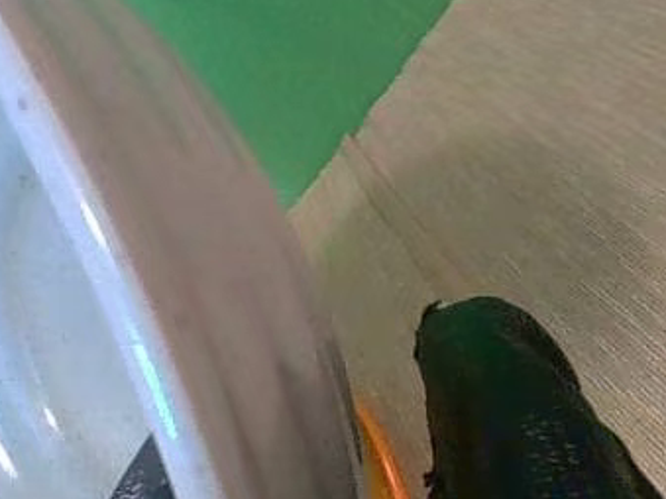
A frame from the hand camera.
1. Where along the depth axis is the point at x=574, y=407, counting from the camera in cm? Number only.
7.4
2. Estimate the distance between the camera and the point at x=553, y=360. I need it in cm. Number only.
8.3
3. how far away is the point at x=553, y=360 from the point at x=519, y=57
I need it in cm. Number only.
29.0
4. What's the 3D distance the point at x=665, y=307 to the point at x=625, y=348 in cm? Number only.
1.6
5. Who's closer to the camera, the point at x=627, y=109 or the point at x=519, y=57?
point at x=627, y=109
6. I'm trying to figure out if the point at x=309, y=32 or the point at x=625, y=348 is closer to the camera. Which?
point at x=625, y=348
